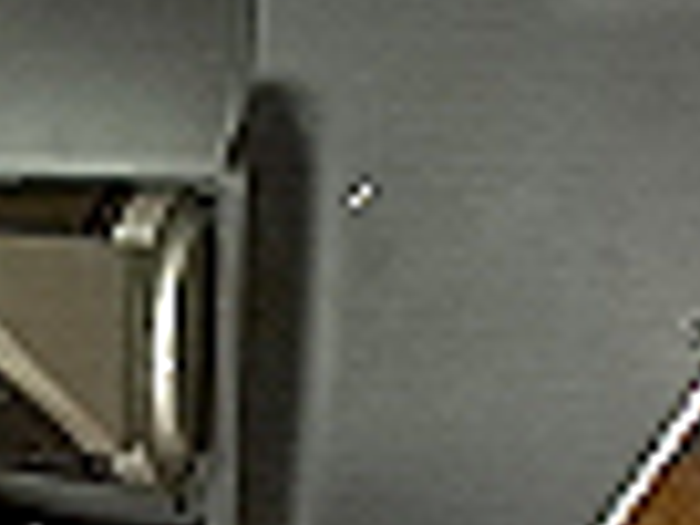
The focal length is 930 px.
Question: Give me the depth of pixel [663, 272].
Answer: about 39.4 centimeters

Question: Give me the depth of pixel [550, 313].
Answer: about 39.5 centimeters

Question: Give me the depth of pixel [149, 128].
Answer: about 45.1 centimeters

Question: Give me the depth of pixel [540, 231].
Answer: about 40.0 centimeters

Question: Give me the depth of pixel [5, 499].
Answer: about 42.8 centimeters

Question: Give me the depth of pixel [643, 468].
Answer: about 38.2 centimeters

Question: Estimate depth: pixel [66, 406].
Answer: about 29.4 centimeters

